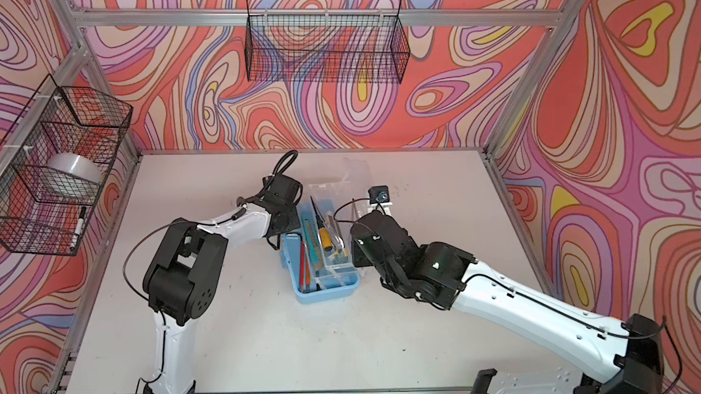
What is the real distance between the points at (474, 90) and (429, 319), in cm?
68.9
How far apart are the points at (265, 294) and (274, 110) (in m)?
0.56
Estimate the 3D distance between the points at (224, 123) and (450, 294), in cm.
89.9
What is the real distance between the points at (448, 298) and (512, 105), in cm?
86.8
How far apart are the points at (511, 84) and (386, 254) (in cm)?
84.2
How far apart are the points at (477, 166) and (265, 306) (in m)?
0.81
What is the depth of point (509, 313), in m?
0.47
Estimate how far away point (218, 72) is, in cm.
106.4
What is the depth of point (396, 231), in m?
0.55
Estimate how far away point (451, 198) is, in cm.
112.2
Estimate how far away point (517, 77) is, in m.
1.09
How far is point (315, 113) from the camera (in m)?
1.18
